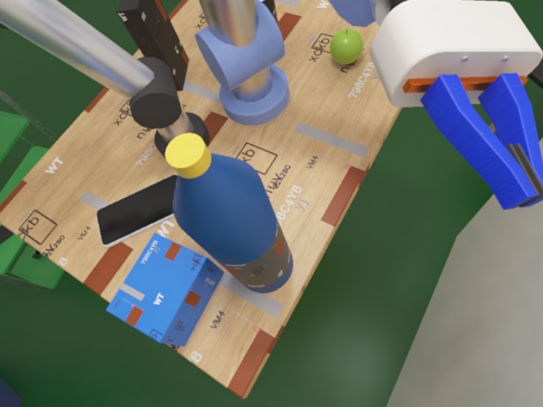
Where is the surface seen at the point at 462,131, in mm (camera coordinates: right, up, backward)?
(127, 48, -235)

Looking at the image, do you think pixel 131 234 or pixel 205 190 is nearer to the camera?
pixel 205 190

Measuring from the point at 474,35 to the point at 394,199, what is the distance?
132.4 centimetres

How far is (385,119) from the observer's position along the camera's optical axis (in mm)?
609

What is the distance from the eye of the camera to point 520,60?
25.2 cm

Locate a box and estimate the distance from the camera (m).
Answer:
[166,291], 0.460 m

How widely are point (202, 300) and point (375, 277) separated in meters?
1.022

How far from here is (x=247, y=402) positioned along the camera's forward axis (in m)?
1.275

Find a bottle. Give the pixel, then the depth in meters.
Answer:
(229,214), 0.297 meters

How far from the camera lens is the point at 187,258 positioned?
475mm

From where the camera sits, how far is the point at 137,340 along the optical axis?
4.718ft

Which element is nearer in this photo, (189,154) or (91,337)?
(189,154)

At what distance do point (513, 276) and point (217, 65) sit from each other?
1.914 ft

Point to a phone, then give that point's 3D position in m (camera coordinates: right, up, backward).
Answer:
(136, 211), at (-0.231, -0.014, -0.607)

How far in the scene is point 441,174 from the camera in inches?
59.64

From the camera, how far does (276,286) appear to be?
0.499 meters

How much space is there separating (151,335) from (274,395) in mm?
994

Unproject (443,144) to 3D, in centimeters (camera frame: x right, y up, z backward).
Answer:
(76.7, 26.2, -157.2)

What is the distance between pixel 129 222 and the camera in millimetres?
600

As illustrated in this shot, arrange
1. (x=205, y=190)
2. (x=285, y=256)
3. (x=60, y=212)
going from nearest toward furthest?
(x=205, y=190) → (x=285, y=256) → (x=60, y=212)
